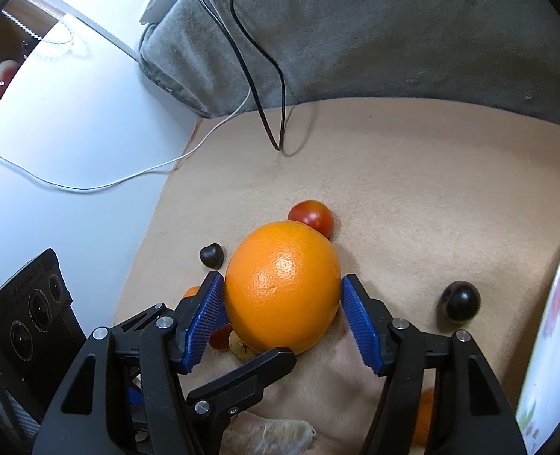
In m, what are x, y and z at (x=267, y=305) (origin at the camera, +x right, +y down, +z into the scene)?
(-0.006, 0.033, 0.096)

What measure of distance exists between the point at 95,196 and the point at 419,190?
415 millimetres

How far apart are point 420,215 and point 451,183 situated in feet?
0.104

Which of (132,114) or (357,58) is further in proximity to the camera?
(132,114)

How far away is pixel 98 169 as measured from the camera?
27.4 centimetres

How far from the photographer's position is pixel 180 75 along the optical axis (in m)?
0.256

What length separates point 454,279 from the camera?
100 millimetres

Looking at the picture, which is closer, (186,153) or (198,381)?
(198,381)

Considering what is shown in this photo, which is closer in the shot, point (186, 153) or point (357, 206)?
point (357, 206)

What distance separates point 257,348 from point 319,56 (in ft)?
0.740

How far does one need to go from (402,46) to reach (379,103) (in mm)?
64

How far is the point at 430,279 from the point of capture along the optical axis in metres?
0.110

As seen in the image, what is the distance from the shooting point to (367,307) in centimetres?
8.4

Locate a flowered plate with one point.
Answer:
(556, 319)

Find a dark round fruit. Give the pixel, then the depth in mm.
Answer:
(460, 302), 81 mm

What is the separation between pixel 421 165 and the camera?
0.439 feet

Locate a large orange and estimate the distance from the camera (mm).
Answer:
[282, 289], 95 mm

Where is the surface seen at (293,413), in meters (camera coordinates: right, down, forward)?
(0.009, 0.126, 0.119)

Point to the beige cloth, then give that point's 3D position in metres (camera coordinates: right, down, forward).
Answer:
[409,176], at (0.088, -0.034, 0.137)

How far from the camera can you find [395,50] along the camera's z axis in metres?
0.120

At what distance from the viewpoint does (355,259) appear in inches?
5.59
